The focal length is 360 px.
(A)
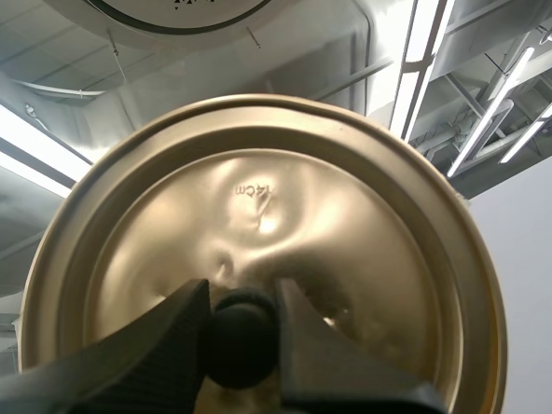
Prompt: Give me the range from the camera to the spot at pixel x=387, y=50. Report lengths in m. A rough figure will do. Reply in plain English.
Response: The camera's distance to the spot at pixel x=387, y=50 comes out to 2.0 m.

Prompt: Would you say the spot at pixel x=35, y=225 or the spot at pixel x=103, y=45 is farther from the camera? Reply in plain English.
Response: Checking the spot at pixel x=35, y=225 against the spot at pixel x=103, y=45, the farther from the camera turns out to be the spot at pixel x=35, y=225.

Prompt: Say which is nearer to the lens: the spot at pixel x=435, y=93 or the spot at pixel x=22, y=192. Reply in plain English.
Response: Of the spot at pixel x=435, y=93 and the spot at pixel x=22, y=192, the one in front from the camera's view is the spot at pixel x=22, y=192.

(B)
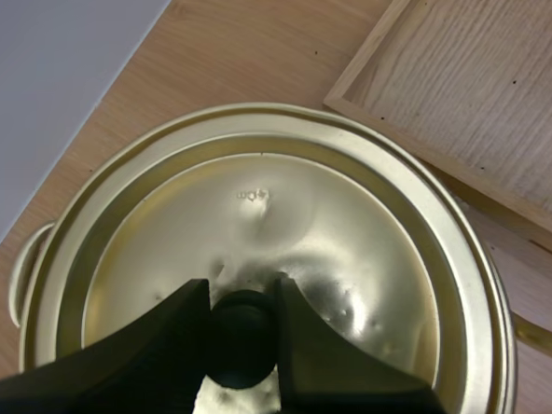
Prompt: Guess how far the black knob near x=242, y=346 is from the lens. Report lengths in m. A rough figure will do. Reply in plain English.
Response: From where the picture was taken, the black knob near x=242, y=346 is about 0.1 m away.

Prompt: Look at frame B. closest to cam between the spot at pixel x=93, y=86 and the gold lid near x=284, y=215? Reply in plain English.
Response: The nearer to the camera, of the spot at pixel x=93, y=86 and the gold lid near x=284, y=215, is the gold lid near x=284, y=215.

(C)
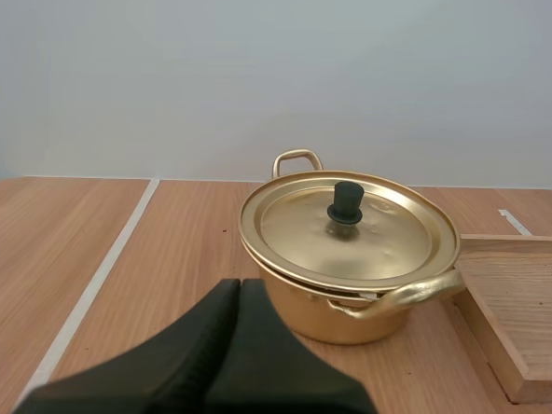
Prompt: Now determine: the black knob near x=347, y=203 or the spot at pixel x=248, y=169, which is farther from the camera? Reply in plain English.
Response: Between the black knob near x=347, y=203 and the spot at pixel x=248, y=169, the more distant from the lens is the spot at pixel x=248, y=169.

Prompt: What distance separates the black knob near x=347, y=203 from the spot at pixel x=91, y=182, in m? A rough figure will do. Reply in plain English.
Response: Measured in 3D, the distance from the black knob near x=347, y=203 to the spot at pixel x=91, y=182 is 0.4 m.

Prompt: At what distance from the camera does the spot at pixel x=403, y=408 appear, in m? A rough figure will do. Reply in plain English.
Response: The camera depth at the spot at pixel x=403, y=408 is 0.2 m.

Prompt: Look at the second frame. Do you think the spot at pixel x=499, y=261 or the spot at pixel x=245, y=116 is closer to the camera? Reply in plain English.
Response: Of the two, the spot at pixel x=499, y=261 and the spot at pixel x=245, y=116, the one nearest the camera is the spot at pixel x=245, y=116.

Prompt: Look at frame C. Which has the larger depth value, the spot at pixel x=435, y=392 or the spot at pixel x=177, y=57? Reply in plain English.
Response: As for the spot at pixel x=435, y=392 and the spot at pixel x=177, y=57, the farther away is the spot at pixel x=177, y=57.

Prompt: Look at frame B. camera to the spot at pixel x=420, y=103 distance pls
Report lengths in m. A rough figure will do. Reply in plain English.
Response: The camera's distance to the spot at pixel x=420, y=103 comes out to 0.2 m.

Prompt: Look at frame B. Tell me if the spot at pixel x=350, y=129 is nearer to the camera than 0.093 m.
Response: No

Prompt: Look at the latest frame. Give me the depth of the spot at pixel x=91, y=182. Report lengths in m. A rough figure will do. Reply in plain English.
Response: The spot at pixel x=91, y=182 lies at roughly 0.5 m from the camera.

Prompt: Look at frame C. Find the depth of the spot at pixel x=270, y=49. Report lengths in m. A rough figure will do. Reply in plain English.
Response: Along the camera's viewing axis, the spot at pixel x=270, y=49 is 0.4 m out.

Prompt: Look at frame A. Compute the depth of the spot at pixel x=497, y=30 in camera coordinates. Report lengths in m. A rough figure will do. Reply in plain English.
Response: The z-distance from the camera to the spot at pixel x=497, y=30 is 2.2 m.

